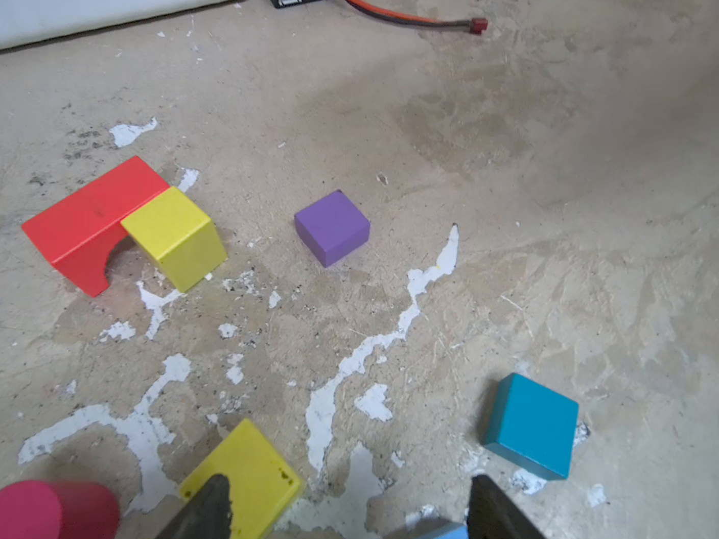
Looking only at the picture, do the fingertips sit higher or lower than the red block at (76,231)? Lower
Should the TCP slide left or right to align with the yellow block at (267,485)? Left
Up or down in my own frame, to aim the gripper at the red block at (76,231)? Up
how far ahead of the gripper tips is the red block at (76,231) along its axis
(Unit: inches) 3.6 in
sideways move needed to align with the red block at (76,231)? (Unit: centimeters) Left 12.1 cm
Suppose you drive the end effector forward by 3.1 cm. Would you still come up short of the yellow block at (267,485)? No
